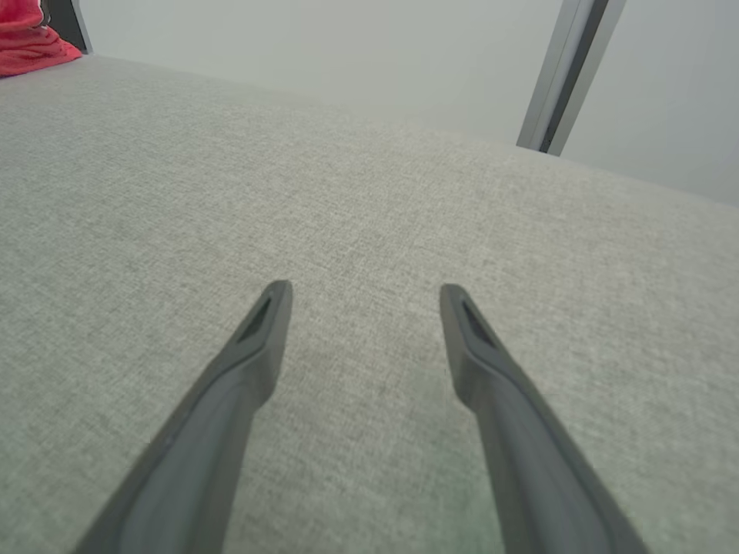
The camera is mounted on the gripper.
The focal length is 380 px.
Q: how much farther is point (263, 40) compared to point (533, 32)
A: Roughly 17.8 cm
Q: Is point (436, 305) in excess of 7.7 cm from the lens? Return a boolean.
A: True
Q: What's the camera's distance to point (162, 343)?
A: Roughly 11.5 cm
Q: Is the camera more than 20 cm away from point (344, 476)? Return a boolean.
A: False
